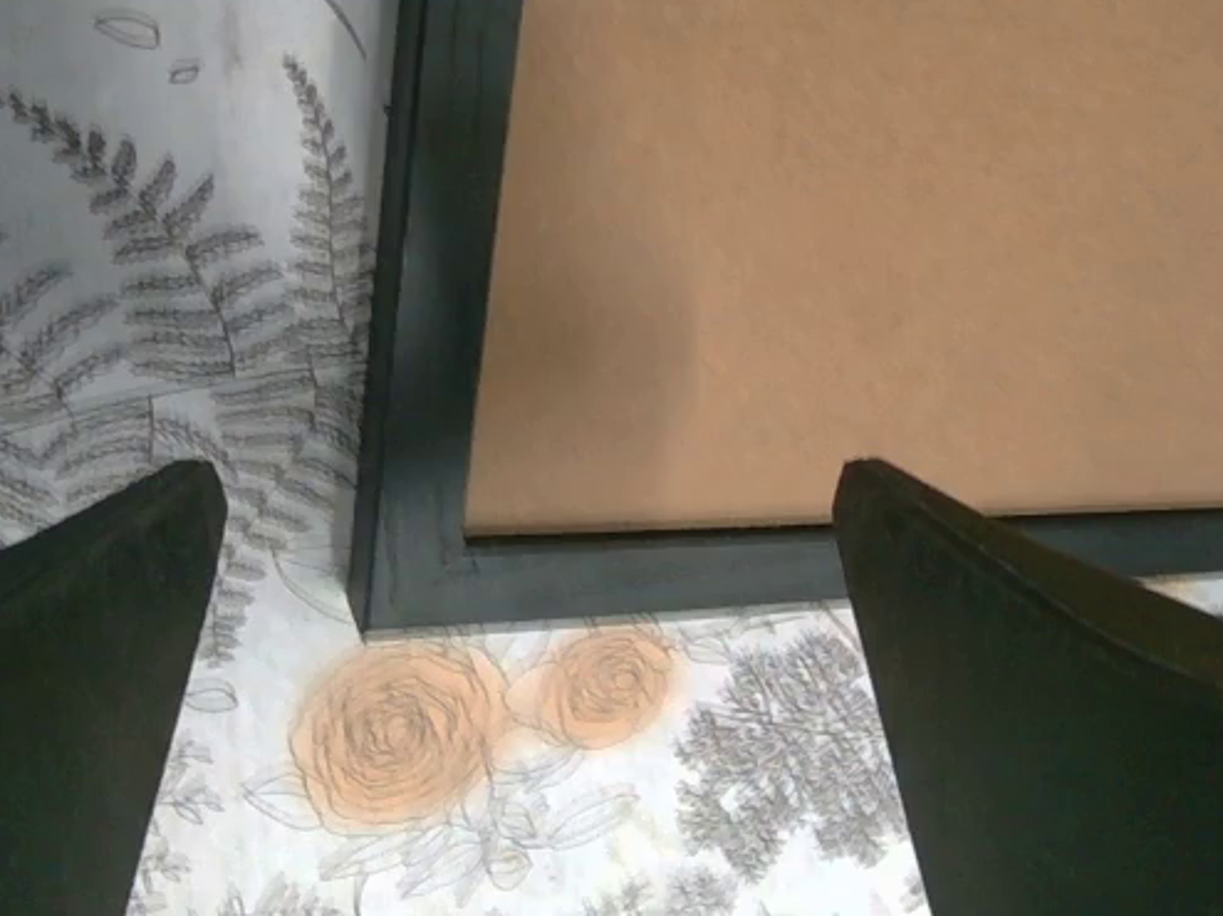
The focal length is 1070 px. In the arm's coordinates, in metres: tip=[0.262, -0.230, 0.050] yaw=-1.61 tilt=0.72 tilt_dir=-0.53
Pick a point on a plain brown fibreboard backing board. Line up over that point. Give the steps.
Plain brown fibreboard backing board: pixel (1048, 129)
Where the gripper would land: (472, 410)
Gap right in the image ≈ 0.116 m
Gap up in the image ≈ 0.043 m
Image right, in the arm's axes = (cos(yaw), sin(yaw)) = (cos(-1.61), sin(-1.61)) = (-0.039, -0.999)
Image up, in the arm's axes = (-sin(yaw), cos(yaw)) = (0.999, -0.039)
Move = gap right · image right + gap up · image up = 0.116 · (-0.039, -0.999) + 0.043 · (0.999, -0.039) = (0.038, -0.118) m
Target = tip + move = (0.262, -0.230) + (0.038, -0.118) = (0.300, -0.348) m
Distance to move = √(0.038² + (-0.118)²) = 0.124 m
Lined up before the move (within 0.02 m)? 0.124 ≥ 0.02, so no
